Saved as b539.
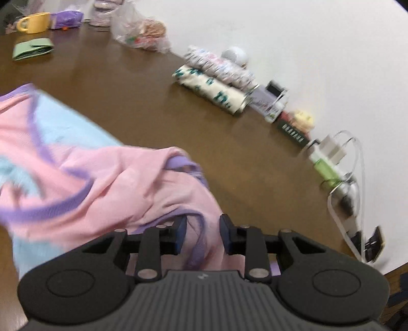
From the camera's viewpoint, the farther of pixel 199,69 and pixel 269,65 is pixel 269,65.
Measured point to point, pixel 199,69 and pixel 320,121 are 16 inches apart.
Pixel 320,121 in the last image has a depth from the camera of 19 inches.
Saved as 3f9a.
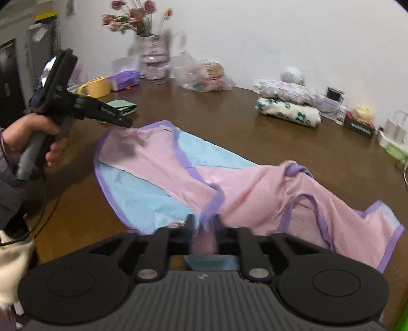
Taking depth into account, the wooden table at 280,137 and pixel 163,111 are 12 inches apart.
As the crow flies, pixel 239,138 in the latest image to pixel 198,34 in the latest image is 24 inches.
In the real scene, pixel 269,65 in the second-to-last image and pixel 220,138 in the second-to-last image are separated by 14 inches, point to point.
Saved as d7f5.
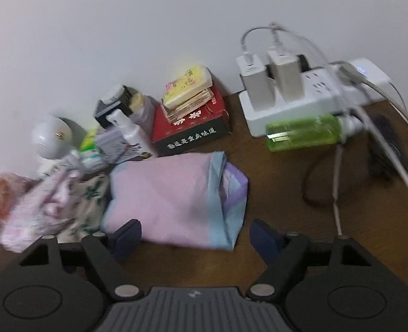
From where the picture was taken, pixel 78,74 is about 12 inches away.
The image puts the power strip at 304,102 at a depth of 10 inches.
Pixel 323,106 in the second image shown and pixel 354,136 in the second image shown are 5 inches apart.
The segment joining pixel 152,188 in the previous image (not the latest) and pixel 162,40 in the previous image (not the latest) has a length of 33 inches.
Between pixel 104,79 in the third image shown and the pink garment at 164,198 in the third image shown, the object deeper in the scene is pixel 104,79 in the third image shown.
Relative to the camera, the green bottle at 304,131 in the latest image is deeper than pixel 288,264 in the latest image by 6 inches.
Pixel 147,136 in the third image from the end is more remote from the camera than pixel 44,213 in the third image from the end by 5 inches.
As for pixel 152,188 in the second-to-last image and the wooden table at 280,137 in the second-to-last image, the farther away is the wooden table at 280,137 in the second-to-last image.
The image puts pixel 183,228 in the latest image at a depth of 9 inches.
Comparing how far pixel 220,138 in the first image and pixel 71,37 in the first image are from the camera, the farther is pixel 71,37 in the first image.
